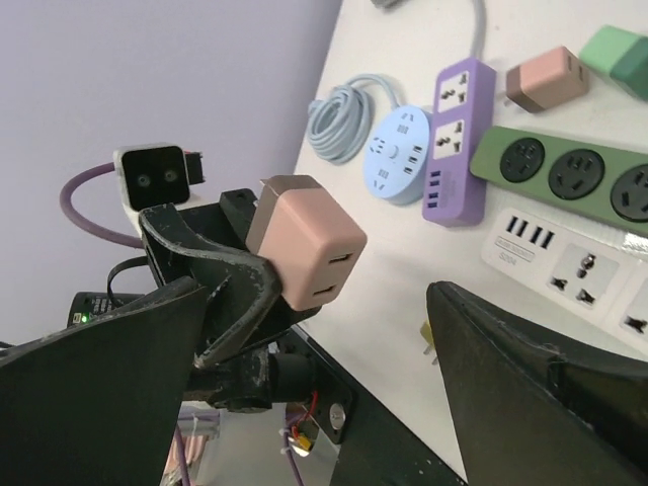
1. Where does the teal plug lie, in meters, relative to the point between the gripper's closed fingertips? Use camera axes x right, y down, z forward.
[0.193, -0.140, 0.106]
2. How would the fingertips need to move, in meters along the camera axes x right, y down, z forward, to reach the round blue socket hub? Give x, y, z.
[0.087, -0.119, 0.291]
